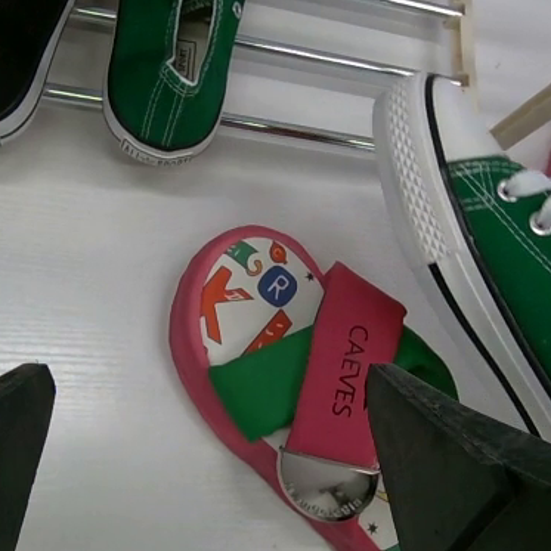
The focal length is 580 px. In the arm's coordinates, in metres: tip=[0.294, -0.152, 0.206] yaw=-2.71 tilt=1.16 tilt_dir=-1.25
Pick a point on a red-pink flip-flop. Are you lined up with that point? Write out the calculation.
Red-pink flip-flop: pixel (299, 380)
Spot straight below the gripper: (142, 423)
Gap right in the picture ~ 0.075 m
Gap up in the picture ~ 0.019 m
Picture right, in the arm's axes = (cos(yaw), sin(yaw)) = (cos(-2.71), sin(-2.71)) = (-0.908, -0.418)
Picture up, in the arm's axes = (-sin(yaw), cos(yaw)) = (0.418, -0.908)
Move = gap right * picture right + gap up * picture up = 0.075 * (-0.908, -0.418) + 0.019 * (0.418, -0.908) = (-0.060, -0.049) m
Goal = tip + move = (0.294, -0.152) + (-0.060, -0.049) = (0.234, -0.201) m
Distance to move = sqrt((-0.060)**2 + (-0.049)**2) = 0.077 m
Lined up (within 0.02 m)? 0.077 >= 0.02, so no
